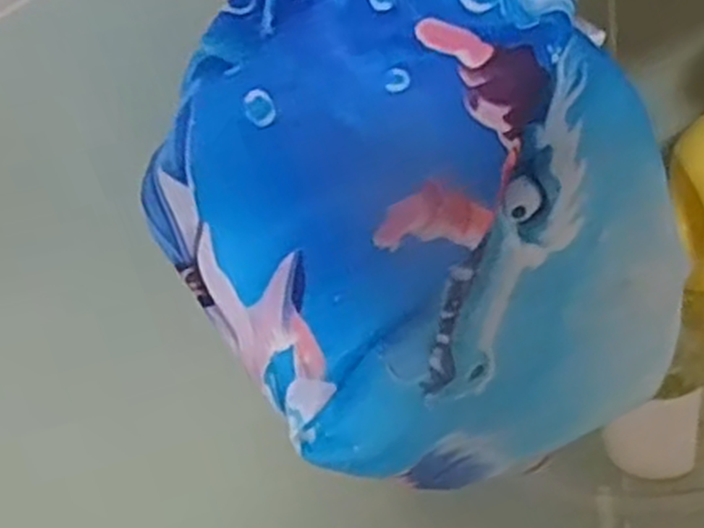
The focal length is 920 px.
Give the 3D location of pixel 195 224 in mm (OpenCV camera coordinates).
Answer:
(-46, -12, 289)

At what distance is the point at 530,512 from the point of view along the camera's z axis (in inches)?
49.58

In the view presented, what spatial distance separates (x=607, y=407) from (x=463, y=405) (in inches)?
2.78

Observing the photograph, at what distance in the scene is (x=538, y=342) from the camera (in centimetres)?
27.2

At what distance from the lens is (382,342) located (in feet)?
0.83

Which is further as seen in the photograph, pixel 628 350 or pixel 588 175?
pixel 628 350

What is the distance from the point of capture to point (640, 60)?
0.57 metres

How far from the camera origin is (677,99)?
22.45 inches

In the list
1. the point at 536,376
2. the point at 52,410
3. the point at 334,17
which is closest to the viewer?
the point at 334,17

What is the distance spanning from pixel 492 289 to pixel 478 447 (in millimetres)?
54

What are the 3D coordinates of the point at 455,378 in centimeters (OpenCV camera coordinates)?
(3.0, 3.3, 26.0)

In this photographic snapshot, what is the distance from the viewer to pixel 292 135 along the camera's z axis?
0.26 meters

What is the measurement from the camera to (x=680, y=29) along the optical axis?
0.56 metres

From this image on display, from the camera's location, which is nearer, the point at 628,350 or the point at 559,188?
the point at 559,188

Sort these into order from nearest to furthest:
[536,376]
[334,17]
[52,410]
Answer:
[334,17] → [536,376] → [52,410]

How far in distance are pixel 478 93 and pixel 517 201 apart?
1.42 inches

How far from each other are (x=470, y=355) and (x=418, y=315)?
20 mm

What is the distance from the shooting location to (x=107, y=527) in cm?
110.1

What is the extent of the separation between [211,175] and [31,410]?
83.9 centimetres

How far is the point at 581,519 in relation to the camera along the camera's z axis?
48.98 inches

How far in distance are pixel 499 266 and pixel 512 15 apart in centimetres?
7.2

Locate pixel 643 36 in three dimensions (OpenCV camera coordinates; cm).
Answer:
(18.3, -14.2, 56.6)

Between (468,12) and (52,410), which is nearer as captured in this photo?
(468,12)
